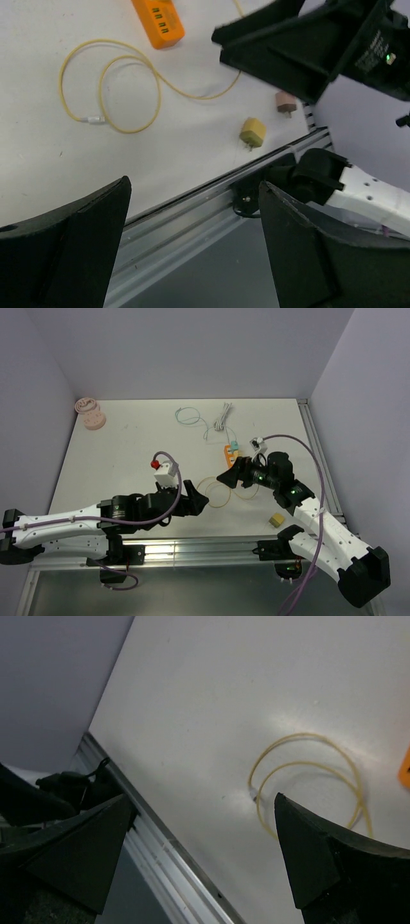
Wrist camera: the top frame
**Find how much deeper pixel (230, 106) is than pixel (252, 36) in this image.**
It's 0.310 m deeper.

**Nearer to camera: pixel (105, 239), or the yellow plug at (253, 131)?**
The nearer one is pixel (105, 239).

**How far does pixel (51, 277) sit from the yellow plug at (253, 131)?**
~0.437 m

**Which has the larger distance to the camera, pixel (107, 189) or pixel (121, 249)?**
Pixel (121, 249) sits farther back.

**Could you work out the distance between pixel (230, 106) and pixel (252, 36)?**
Roughly 0.311 m.

